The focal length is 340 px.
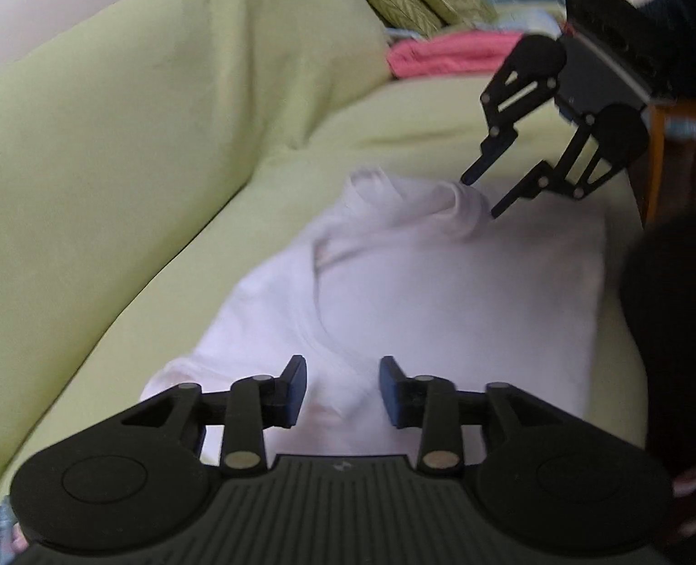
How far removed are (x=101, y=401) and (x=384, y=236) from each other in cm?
39.3

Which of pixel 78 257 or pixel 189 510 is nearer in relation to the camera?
pixel 189 510

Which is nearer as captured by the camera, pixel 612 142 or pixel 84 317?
pixel 612 142

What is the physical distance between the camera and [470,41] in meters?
0.64

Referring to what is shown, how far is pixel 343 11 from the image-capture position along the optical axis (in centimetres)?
62.8

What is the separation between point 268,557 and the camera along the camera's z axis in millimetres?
37

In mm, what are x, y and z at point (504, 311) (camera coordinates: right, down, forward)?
(111, 20, 221)

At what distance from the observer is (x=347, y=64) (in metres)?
0.68

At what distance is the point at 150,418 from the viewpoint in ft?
0.24

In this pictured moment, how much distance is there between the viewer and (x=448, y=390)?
0.09 meters

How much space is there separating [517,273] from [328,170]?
1.228ft

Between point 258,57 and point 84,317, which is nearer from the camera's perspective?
point 84,317

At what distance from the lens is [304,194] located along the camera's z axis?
19.27 inches

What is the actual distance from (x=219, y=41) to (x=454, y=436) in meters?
0.66

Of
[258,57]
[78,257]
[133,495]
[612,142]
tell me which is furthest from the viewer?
[258,57]

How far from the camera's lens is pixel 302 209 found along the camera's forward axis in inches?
17.95

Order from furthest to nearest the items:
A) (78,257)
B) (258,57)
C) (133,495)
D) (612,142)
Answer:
(258,57)
(78,257)
(612,142)
(133,495)

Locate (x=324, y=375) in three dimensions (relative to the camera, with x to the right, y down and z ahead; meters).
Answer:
(-0.016, 0.065, 0.228)

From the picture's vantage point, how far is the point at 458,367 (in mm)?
206

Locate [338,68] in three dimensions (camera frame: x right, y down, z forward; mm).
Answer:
(-20, -488, 662)

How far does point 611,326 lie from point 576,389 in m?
0.06

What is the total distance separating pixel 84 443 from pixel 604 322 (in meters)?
0.27

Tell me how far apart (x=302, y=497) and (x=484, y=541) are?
33 millimetres
